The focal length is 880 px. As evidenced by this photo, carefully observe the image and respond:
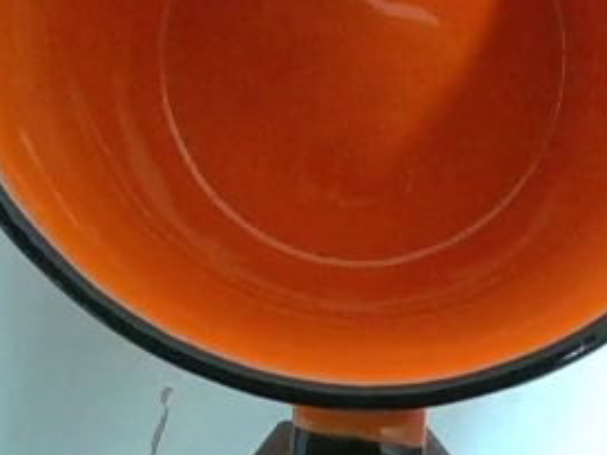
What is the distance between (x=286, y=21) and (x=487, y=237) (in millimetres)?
52

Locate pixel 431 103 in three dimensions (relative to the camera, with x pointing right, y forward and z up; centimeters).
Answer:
(2.3, 15.9, 2.2)

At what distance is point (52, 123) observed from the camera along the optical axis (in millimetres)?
108

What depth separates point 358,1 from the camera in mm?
159

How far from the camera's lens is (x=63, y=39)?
119 millimetres

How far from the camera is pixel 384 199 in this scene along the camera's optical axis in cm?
15.8

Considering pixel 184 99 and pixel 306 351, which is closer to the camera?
pixel 306 351

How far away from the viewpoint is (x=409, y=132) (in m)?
0.159

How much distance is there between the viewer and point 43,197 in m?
0.093

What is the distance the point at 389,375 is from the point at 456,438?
0.089m

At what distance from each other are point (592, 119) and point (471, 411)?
63 millimetres

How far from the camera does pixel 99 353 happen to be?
6.47 inches

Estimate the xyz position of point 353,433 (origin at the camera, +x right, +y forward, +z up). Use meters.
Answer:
(0.006, 0.100, -0.024)

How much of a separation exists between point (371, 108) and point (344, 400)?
0.277ft

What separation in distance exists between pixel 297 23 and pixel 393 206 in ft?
0.118

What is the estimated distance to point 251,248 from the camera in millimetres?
151

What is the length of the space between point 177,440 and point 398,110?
74 millimetres

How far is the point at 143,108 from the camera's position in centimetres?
14.5

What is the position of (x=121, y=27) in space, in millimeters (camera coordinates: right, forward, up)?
(-27, 139, 30)
